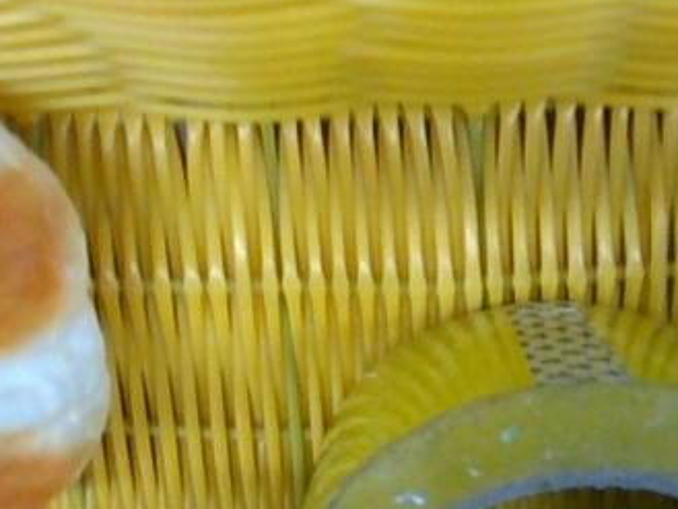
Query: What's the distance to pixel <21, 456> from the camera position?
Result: Roughly 5.1 in
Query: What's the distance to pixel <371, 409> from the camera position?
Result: Roughly 5.6 in
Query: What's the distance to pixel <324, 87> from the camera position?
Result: Roughly 5.8 in
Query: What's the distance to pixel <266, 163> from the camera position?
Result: Roughly 6.4 in
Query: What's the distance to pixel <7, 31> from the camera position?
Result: Roughly 5.2 in
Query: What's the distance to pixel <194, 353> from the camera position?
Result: Roughly 6.7 in
